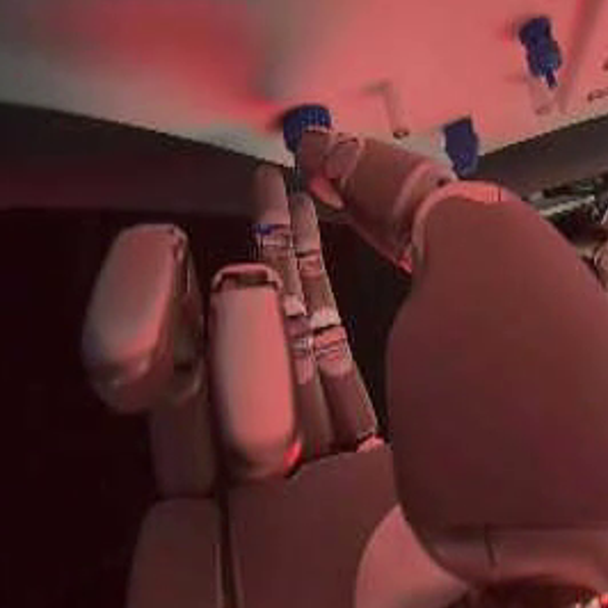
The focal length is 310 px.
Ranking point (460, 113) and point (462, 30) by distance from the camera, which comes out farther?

point (460, 113)

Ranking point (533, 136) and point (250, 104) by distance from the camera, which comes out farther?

point (533, 136)

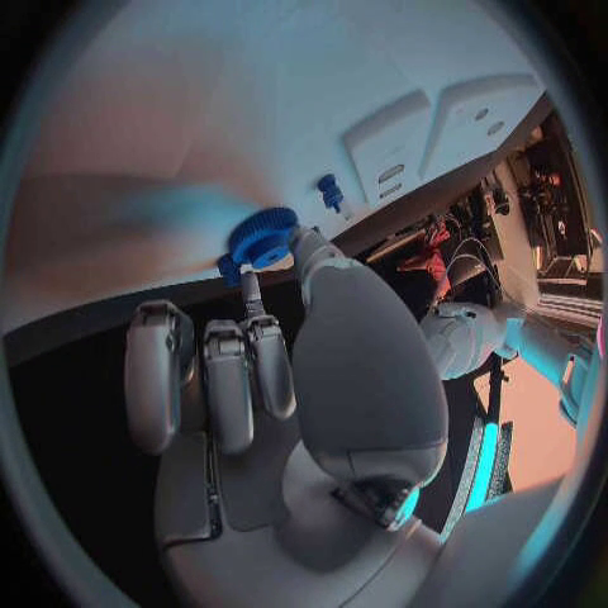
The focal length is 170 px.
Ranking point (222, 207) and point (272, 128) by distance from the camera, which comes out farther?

point (222, 207)

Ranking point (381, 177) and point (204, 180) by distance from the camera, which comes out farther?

point (381, 177)

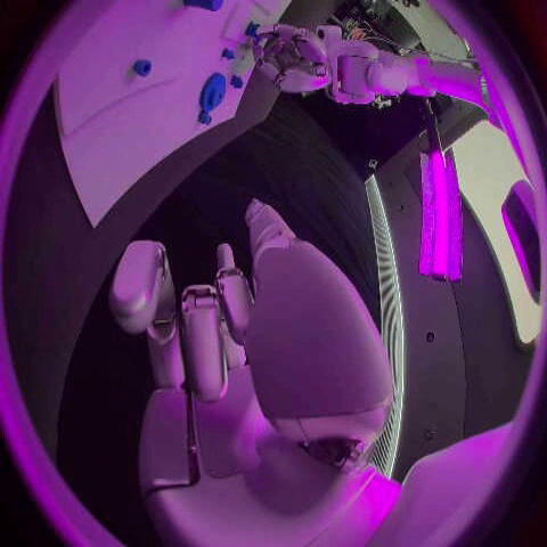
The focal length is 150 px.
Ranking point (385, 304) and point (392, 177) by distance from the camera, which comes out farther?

point (392, 177)

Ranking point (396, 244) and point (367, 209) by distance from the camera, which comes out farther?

point (367, 209)

